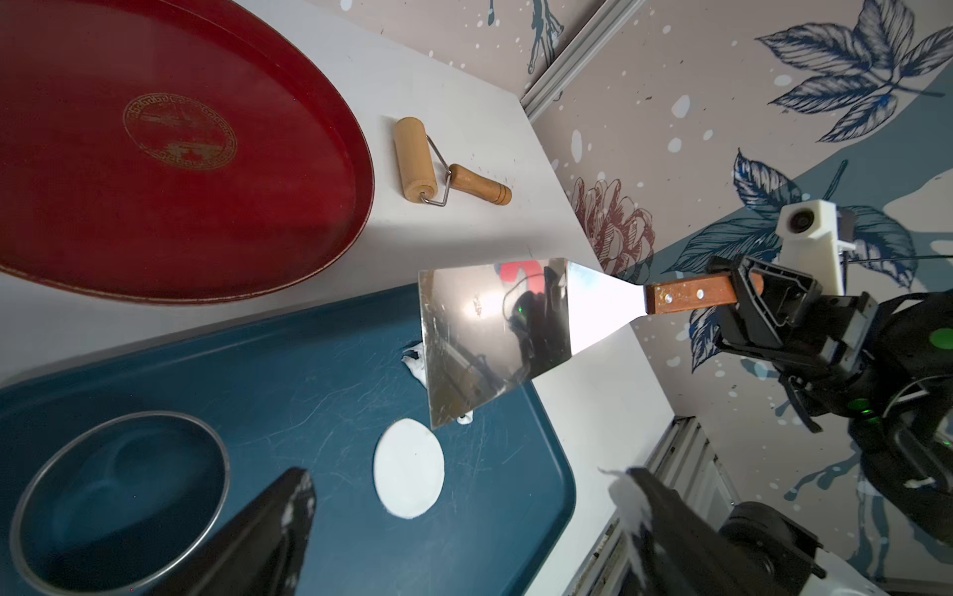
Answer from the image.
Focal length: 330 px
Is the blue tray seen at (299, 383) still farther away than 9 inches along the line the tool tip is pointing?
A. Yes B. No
B.
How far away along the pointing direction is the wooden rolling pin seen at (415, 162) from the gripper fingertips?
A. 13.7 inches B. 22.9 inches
A.
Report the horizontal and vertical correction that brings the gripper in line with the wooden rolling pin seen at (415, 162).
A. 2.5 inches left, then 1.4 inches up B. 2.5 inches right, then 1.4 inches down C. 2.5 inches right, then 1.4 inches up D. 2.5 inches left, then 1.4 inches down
A.
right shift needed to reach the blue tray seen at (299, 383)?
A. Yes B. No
B.
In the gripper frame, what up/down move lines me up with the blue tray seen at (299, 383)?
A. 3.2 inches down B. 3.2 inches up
A.
